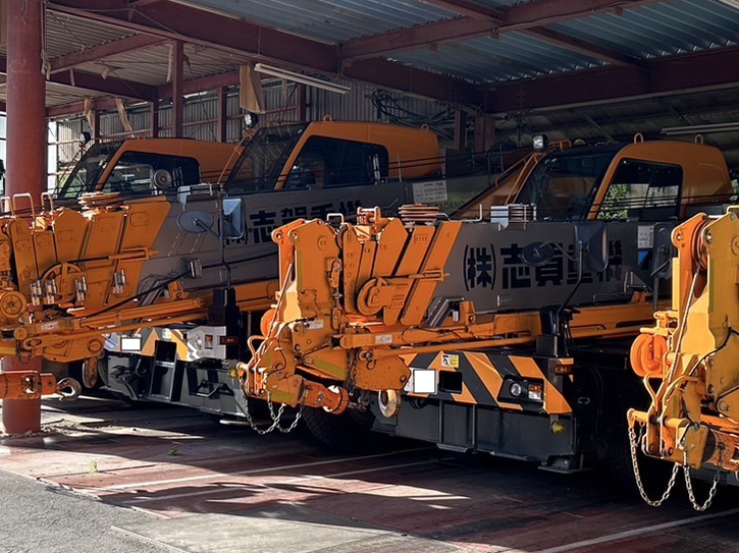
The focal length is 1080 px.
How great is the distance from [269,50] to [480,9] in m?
3.30

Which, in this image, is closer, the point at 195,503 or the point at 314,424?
the point at 195,503

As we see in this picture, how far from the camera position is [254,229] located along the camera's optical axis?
11.4 metres

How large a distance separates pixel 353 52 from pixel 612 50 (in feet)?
11.6

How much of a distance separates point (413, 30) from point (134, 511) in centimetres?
828

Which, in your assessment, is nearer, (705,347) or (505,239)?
(705,347)

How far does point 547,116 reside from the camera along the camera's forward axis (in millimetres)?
17024

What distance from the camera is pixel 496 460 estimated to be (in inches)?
396

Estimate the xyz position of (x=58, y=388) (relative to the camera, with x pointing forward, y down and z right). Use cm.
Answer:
(1029, 104, -284)

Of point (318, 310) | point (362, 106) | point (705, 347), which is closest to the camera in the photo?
point (705, 347)

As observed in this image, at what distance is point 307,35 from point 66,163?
1161cm

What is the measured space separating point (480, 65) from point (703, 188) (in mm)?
6080

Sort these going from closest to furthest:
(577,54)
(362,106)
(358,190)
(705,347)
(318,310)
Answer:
(705,347)
(318,310)
(358,190)
(577,54)
(362,106)

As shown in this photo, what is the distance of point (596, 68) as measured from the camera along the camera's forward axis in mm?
15275

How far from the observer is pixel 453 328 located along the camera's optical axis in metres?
8.20

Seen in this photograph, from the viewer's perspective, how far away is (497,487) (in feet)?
28.7

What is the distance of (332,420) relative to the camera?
1022 cm

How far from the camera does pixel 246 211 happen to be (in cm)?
1132

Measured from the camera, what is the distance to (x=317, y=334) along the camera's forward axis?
769 cm

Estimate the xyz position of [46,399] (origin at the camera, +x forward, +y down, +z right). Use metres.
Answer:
(14.76, 1.64, -4.24)

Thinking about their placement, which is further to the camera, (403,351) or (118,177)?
(118,177)

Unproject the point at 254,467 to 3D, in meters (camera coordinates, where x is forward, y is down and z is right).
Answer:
(9.62, 1.69, -1.01)

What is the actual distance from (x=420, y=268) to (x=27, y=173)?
18.7ft
